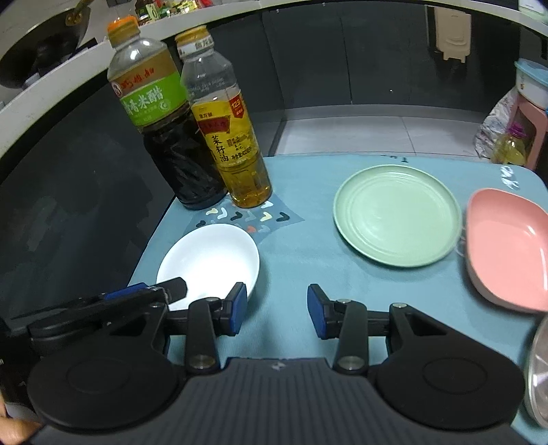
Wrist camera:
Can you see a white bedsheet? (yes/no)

No.

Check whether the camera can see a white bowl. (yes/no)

Yes.

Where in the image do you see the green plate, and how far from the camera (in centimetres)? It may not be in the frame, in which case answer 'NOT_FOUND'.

(397, 214), 25.8cm

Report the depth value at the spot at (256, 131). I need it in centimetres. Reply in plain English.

102.8cm, roughly.

